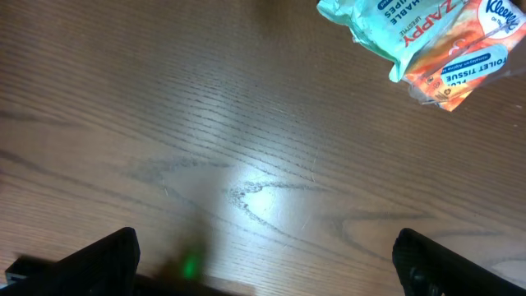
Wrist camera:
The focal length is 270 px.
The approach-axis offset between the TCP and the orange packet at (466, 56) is 4.9 inches.
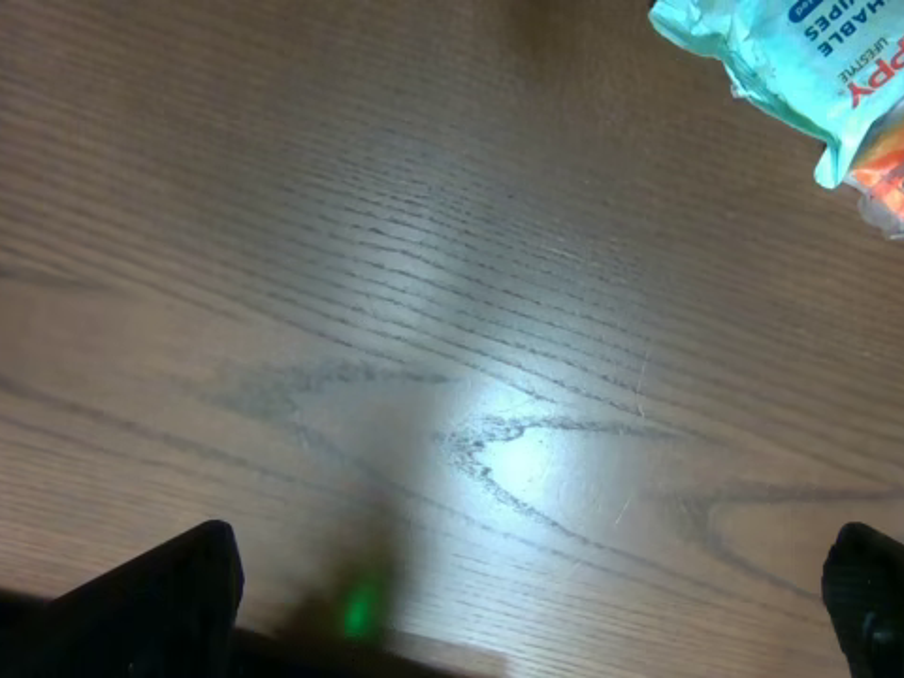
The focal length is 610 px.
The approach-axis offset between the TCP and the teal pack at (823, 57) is 4.7 inches.
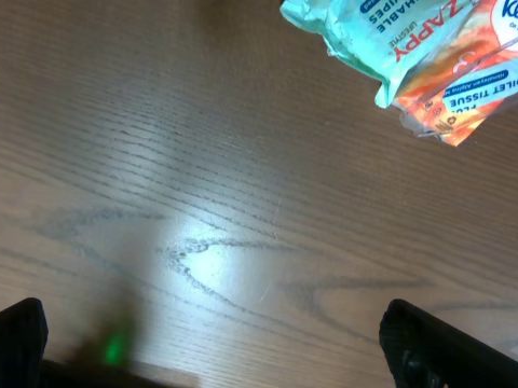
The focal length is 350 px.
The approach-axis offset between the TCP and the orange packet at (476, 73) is 4.9 inches.
